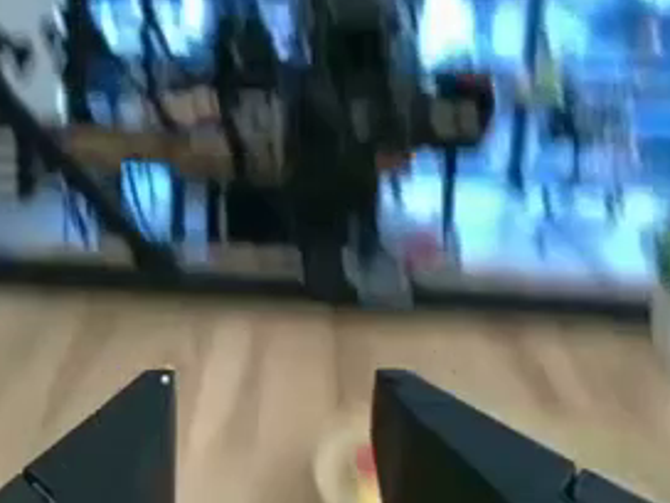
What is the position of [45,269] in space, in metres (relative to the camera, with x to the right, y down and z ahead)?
(-0.288, 0.018, 0.763)

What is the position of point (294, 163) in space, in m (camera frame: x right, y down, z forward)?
(-0.031, -0.063, 0.581)

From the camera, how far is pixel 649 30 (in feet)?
14.890

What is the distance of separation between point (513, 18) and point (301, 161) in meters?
4.215

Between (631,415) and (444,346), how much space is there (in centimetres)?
15.7

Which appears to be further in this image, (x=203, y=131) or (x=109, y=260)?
(x=203, y=131)

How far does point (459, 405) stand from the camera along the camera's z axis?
94 millimetres

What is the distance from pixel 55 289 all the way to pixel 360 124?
0.368 meters

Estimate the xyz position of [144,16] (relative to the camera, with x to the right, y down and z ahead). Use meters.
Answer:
(-0.646, -0.792, 2.653)

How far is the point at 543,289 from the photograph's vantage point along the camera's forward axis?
2.646ft

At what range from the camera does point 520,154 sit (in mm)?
4704

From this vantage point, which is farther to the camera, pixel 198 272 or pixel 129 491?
pixel 198 272

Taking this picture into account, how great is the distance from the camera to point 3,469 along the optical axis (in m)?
0.449

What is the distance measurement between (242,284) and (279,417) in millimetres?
235

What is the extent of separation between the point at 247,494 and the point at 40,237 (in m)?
0.471

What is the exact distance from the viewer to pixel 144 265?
29.92 inches

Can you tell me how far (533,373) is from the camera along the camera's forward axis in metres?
0.666

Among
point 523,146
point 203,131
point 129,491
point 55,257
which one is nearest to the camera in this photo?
point 129,491

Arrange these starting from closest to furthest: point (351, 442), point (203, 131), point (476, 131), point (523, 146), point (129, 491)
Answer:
point (129, 491) → point (351, 442) → point (476, 131) → point (203, 131) → point (523, 146)

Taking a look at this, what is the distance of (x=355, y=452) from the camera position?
0.483 m

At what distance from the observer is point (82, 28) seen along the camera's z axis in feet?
7.711

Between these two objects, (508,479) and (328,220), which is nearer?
(508,479)

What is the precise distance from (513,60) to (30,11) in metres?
2.744
